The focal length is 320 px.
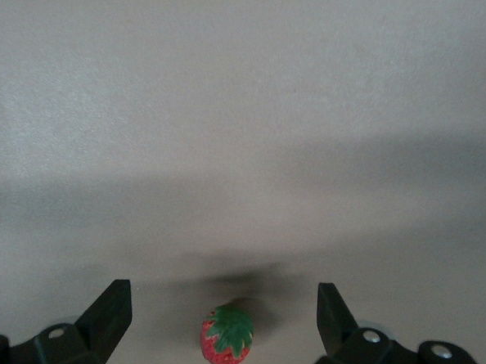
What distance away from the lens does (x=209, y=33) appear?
174 mm

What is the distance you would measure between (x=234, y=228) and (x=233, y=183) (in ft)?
0.09

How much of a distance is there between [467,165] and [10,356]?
0.23 metres

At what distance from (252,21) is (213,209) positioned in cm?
10.8

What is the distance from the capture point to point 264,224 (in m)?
0.19

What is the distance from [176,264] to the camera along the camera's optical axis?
0.19 meters

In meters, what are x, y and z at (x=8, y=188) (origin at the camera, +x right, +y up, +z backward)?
(-0.137, -0.004, -0.185)

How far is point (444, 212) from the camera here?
18.7 cm

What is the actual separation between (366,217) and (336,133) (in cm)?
5.3

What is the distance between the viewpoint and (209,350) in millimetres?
173

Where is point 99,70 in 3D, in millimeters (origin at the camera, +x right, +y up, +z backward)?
(-80, 62, -176)

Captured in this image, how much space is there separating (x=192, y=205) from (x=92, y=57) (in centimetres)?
9.9

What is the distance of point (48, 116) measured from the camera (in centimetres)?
18.0

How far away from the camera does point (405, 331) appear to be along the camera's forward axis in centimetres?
19.7

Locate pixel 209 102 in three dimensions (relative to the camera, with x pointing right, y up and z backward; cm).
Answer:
(-1.9, 4.5, -17.9)

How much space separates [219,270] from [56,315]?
0.345 feet

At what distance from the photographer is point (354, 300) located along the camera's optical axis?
19.4 centimetres

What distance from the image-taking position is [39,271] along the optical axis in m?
0.19
